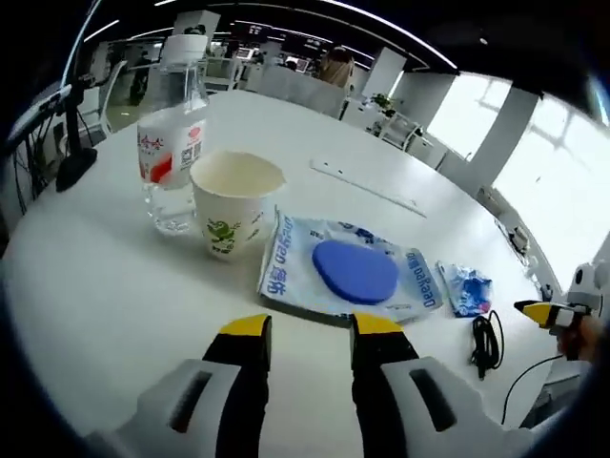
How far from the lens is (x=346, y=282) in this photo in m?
0.192

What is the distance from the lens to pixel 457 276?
247mm

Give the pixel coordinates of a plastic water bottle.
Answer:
[173, 143]

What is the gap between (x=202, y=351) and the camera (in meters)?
0.113

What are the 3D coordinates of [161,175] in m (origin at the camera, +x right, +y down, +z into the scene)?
(-0.113, -0.039, 0.119)

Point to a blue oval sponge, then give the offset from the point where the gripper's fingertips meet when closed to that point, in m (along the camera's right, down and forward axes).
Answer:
(355, 270), offset (0.050, -0.004, 0.084)

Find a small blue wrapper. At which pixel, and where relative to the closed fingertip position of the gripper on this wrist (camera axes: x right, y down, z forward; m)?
(468, 290), offset (0.273, 0.059, 0.129)

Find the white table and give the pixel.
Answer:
(114,287)

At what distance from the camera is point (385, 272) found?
0.221 metres

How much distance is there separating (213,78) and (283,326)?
293.0cm

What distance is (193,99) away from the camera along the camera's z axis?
0.343 ft

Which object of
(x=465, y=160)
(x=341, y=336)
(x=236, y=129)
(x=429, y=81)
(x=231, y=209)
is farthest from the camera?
(x=429, y=81)

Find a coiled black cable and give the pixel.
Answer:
[488,340]

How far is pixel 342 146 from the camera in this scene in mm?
535

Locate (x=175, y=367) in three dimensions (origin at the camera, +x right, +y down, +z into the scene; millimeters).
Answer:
(-98, 102, 94)

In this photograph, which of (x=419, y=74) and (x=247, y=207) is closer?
(x=247, y=207)

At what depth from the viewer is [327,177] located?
1.190 ft

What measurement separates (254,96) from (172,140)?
78.8cm

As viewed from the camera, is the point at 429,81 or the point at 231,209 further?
the point at 429,81

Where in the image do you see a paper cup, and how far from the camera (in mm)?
(234, 202), 124 mm

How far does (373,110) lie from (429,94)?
2534 millimetres

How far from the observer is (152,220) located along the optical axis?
170 millimetres

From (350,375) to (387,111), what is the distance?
373.6 cm
